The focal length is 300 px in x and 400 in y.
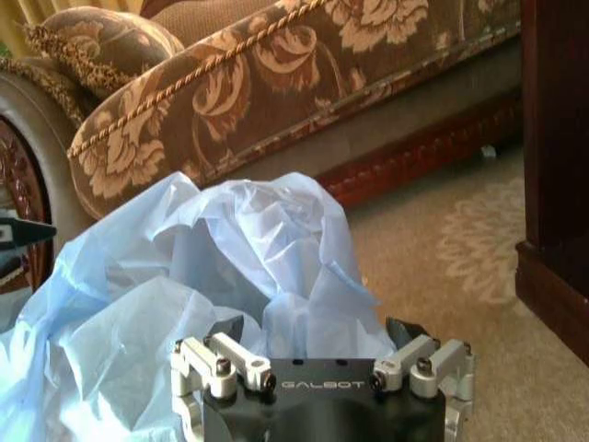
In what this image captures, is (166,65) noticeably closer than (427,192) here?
Yes

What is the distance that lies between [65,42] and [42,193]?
287 mm

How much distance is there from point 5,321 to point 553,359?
1537mm

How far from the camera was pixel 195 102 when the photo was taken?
0.643 metres

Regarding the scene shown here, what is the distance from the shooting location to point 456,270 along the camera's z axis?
0.589 metres

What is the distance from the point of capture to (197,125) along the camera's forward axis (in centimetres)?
64.9

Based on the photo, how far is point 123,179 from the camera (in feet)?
2.188

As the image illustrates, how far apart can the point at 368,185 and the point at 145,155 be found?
533 mm

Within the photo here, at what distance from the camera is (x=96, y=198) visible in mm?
681

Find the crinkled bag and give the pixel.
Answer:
(230, 259)

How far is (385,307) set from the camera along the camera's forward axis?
1.936 ft

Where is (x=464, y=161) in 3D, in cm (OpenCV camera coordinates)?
(51.5, -15.0, 91.7)

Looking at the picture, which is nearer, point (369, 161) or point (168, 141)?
point (168, 141)

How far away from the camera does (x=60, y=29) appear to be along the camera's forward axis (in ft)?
2.438

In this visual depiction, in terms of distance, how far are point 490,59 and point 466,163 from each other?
254 mm

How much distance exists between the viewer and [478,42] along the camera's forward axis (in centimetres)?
62.3

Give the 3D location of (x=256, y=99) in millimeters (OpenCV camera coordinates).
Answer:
(-88, -203, 640)

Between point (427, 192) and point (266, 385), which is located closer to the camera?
point (266, 385)
